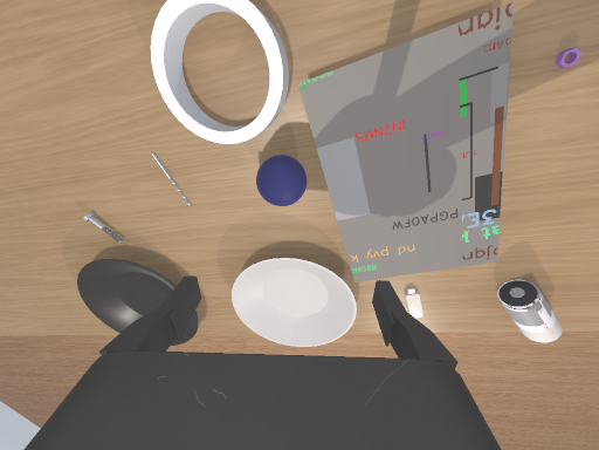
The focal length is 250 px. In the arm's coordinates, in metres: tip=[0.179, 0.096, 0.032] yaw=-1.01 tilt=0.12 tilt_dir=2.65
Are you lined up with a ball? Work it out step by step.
Ball: at (281, 181)
Spot straight below the gripper: (306, 204)
Error right in the picture ≈ -0.015 m
Error up in the picture ≈ 0.039 m
Picture right, in the arm's axes = (cos(yaw), sin(yaw)) = (cos(-1.01), sin(-1.01)) = (0.532, -0.847)
Picture up, in the arm's axes = (-sin(yaw), cos(yaw)) = (0.847, 0.532)
Move = error right × picture right + error up × picture up = -0.015 × (0.532, -0.847) + 0.039 × (0.847, 0.532) = (0.025, 0.033) m
Target = tip + move = (0.179, 0.096) + (0.025, 0.033) = (0.204, 0.129) m
Distance to move = √(0.025² + 0.033²) = 0.041 m
Lined up (within 0.02 m)? 0.041 ≥ 0.02, so no
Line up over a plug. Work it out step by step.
Plug: at (414, 302)
Spot straight below the gripper: (306, 204)
Error right in the picture ≈ 0.126 m
Error up in the picture ≈ -0.111 m
Picture right, in the arm's axes = (cos(yaw), sin(yaw)) = (cos(-1.01), sin(-1.01)) = (0.532, -0.847)
Picture up, in the arm's axes = (-sin(yaw), cos(yaw)) = (0.847, 0.532)
Move = error right × picture right + error up × picture up = 0.126 × (0.532, -0.847) + (-0.111) × (0.847, 0.532) = (-0.027, -0.166) m
Target = tip + move = (0.179, 0.096) + (-0.027, -0.166) = (0.152, -0.070) m
Distance to move = √((-0.027)² + (-0.166)²) = 0.168 m
Lined up before moving (within 0.02 m)? 0.168 ≥ 0.02, so no
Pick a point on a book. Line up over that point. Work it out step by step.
Book: at (418, 148)
Spot straight below the gripper: (306, 204)
Error right in the picture ≈ 0.082 m
Error up in the picture ≈ 0.064 m
Picture right, in the arm's axes = (cos(yaw), sin(yaw)) = (cos(-1.01), sin(-1.01)) = (0.532, -0.847)
Picture up, in the arm's axes = (-sin(yaw), cos(yaw)) = (0.847, 0.532)
Move = error right × picture right + error up × picture up = 0.082 × (0.532, -0.847) + 0.064 × (0.847, 0.532) = (0.098, -0.035) m
Target = tip + move = (0.179, 0.096) + (0.098, -0.035) = (0.277, 0.061) m
Distance to move = √(0.098² + (-0.035)²) = 0.104 m
Lined up before moving (within 0.02 m)? 0.104 ≥ 0.02, so no
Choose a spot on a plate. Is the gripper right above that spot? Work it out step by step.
Plate: at (294, 302)
Spot straight below the gripper: (306, 204)
Error right in the picture ≈ -0.012 m
Error up in the picture ≈ -0.134 m
Picture right, in the arm's axes = (cos(yaw), sin(yaw)) = (cos(-1.01), sin(-1.01)) = (0.532, -0.847)
Picture up, in the arm's axes = (-sin(yaw), cos(yaw)) = (0.847, 0.532)
Move = error right × picture right + error up × picture up = -0.012 × (0.532, -0.847) + (-0.134) × (0.847, 0.532) = (-0.120, -0.061) m
Target = tip + move = (0.179, 0.096) + (-0.120, -0.061) = (0.059, 0.035) m
Distance to move = √((-0.120)² + (-0.061)²) = 0.135 m
Lined up (within 0.02 m)? 0.135 ≥ 0.02, so no
